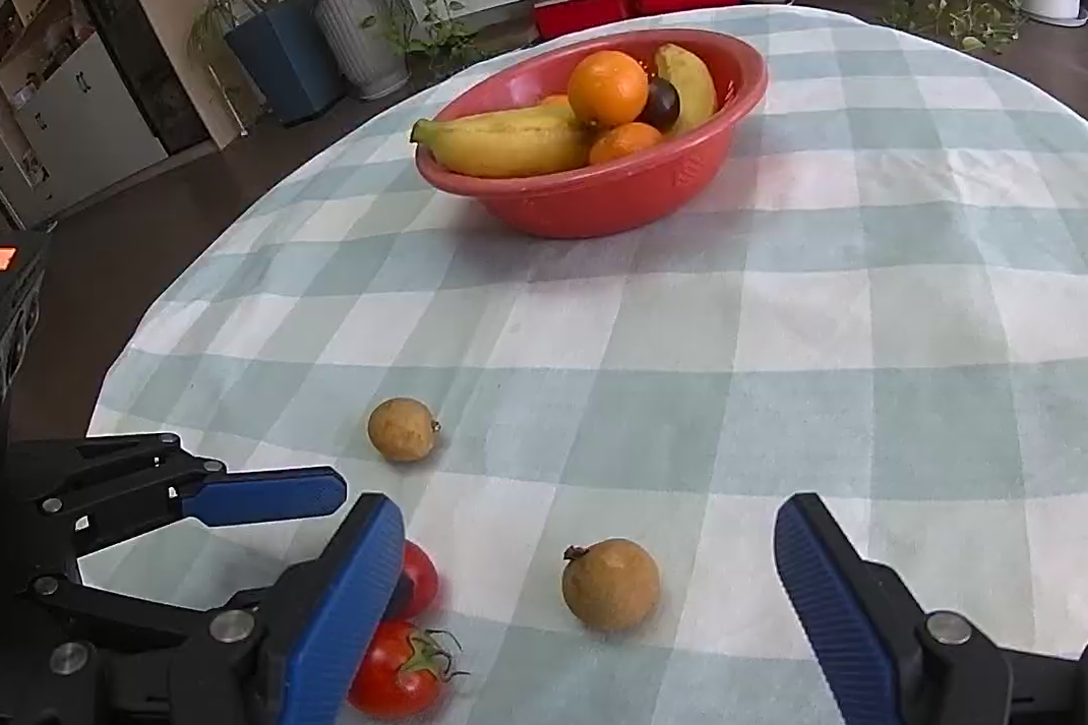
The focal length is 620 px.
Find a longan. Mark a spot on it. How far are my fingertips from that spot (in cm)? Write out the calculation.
Where the fingertips would meet: at (589, 512), depth ≈ 12.9 cm
Longan: at (611, 583), depth ≈ 15.8 cm
Ahead = object depth − fingertip depth = 15.8 − 12.9 = 2.9 cm
Right of the fingertips ≈ 0.6 cm
Down from the fingertips ≈ 2.8 cm
Straight-line distance = √(ahead² + right² + down²) = √(2.9² + 0.6² + 2.8²) = 4.1 cm
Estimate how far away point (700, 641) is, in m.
0.162
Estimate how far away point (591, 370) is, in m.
0.250
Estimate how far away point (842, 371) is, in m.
0.213
